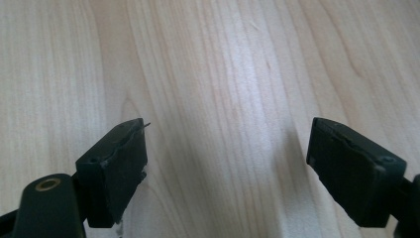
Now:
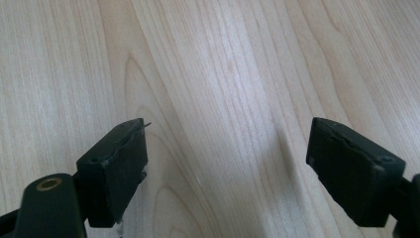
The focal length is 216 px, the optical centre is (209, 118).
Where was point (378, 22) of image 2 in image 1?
[406, 66]
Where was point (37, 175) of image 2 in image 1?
hidden
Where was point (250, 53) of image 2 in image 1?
[256, 97]
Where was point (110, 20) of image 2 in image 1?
[109, 55]
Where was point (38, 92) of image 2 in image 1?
[31, 131]
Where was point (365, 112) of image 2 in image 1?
hidden
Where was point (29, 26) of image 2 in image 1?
[28, 60]
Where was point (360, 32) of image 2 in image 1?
[383, 77]
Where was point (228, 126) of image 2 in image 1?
[227, 179]
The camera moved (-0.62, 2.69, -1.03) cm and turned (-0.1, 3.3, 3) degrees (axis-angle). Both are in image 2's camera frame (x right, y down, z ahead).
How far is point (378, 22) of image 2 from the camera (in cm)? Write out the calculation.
Match in image 1: (406, 66)
Lens distortion: small
Corrected for the turn = (406, 66) rotated by (0.1, -3.3, -3) degrees = (382, 59)
Parallax in y = 59 - 22 = 37 px
Pixels from centre = 59 - 118 = -59 px
Depth = (focal length * move down - pixels from centre * move ahead) / parallax = (216 * 2.69 - (-59) * (-1.03)) / 37 = (581.04 - 60.77) / 37 = 520.27 / 37 = 14.1 cm
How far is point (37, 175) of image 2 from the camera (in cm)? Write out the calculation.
Match in image 1: hidden, so can't triangulate
Depth by eye: about 11.3 cm
